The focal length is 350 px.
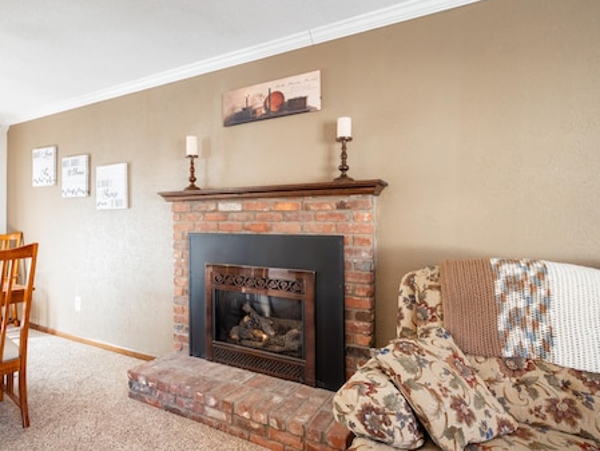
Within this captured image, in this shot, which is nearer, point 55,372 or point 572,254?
point 572,254

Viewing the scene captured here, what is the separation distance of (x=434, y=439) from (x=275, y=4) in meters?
2.13

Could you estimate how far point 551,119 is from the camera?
1841 mm

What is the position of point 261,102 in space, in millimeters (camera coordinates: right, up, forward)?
(-280, 836, 2420)

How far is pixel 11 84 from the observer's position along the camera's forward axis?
2808 millimetres

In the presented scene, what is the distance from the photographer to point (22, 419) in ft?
5.96

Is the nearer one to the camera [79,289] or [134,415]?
[134,415]

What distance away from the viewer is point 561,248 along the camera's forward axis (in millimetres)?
1817

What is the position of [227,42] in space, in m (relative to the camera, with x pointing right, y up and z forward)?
(-0.49, 1.21, 2.34)

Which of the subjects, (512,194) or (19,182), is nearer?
(512,194)

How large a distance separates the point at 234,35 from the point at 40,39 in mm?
1252

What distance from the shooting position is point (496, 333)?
150 centimetres

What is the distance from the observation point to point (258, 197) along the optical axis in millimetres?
2269

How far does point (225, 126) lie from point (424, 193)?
1.44m

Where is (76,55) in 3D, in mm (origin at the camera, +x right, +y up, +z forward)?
(-1587, 1198, 2381)

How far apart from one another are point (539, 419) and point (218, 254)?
1835mm

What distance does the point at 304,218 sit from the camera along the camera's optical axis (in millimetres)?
2169

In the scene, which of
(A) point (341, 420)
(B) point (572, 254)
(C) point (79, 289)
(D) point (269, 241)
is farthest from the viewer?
(C) point (79, 289)

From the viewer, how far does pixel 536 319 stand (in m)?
1.48

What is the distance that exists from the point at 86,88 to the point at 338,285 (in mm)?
2799

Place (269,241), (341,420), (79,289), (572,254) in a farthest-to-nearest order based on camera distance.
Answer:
1. (79,289)
2. (269,241)
3. (572,254)
4. (341,420)

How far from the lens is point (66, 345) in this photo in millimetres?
3101

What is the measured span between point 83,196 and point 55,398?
72.2 inches
